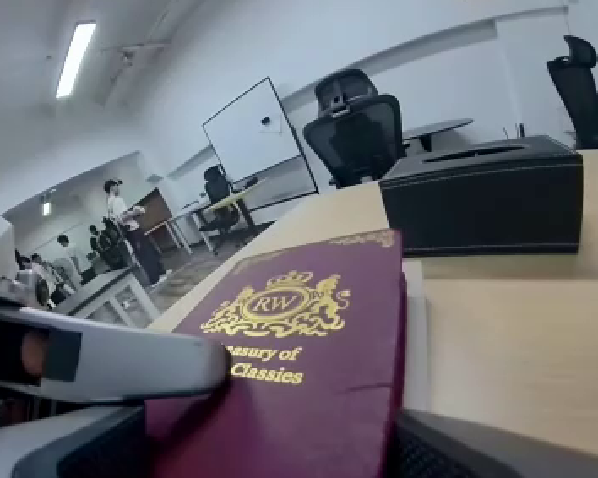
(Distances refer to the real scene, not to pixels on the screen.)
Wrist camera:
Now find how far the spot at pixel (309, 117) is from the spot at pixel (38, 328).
3.0 m.
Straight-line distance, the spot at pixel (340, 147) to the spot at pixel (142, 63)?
3.7 m.
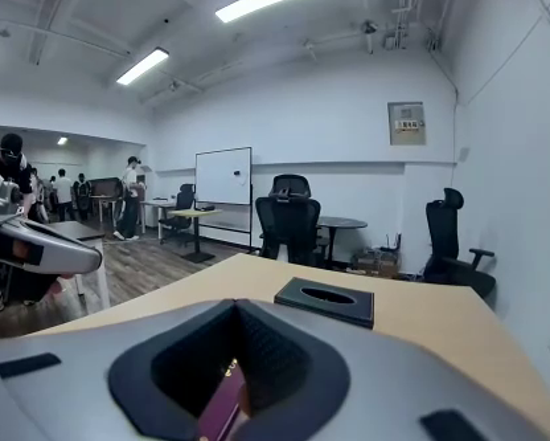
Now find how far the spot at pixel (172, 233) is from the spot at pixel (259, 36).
3.9 m.
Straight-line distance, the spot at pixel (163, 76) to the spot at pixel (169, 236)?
3.2 m.
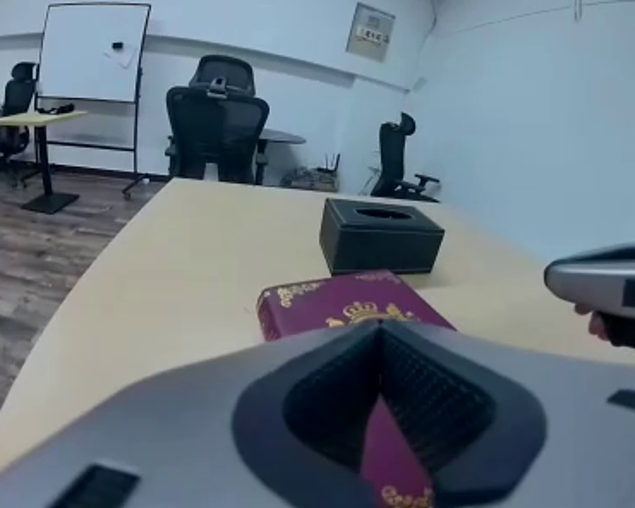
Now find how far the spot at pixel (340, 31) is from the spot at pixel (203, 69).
1.7 m.
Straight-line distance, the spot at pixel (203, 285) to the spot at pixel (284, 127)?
2.5 m.
